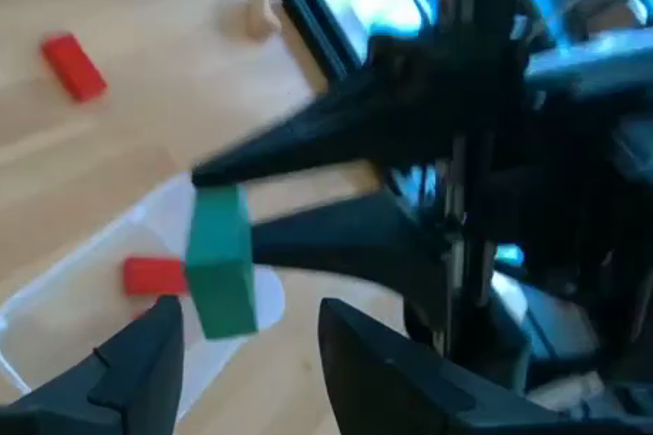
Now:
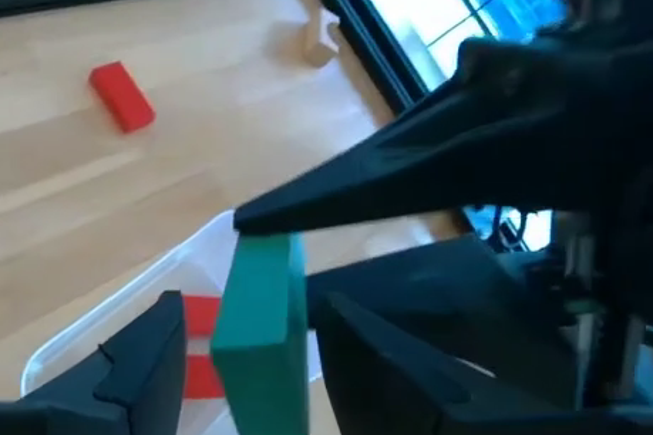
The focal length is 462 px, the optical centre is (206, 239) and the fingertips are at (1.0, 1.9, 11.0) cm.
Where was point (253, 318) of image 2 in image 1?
[215, 245]
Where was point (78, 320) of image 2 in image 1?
[42, 277]
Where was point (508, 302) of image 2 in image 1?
[409, 238]
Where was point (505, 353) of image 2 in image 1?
[405, 274]
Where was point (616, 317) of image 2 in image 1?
[478, 243]
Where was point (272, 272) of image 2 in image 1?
[225, 214]
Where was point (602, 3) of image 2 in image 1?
[462, 5]
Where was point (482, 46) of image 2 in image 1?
[384, 37]
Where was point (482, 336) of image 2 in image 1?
[390, 263]
